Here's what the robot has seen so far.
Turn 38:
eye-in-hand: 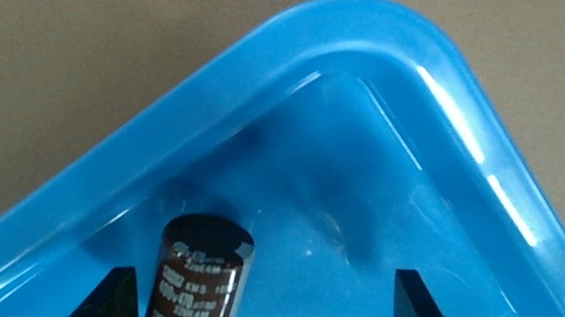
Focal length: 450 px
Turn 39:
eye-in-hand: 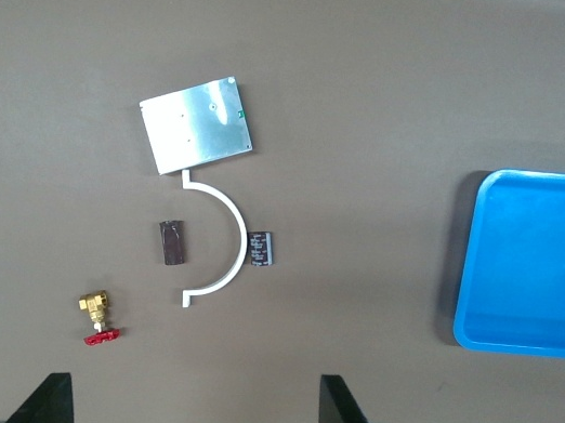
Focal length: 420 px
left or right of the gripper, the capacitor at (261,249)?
Right

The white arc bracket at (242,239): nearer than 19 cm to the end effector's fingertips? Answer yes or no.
No

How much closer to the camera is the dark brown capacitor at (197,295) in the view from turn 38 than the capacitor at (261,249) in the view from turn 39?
46.7 cm

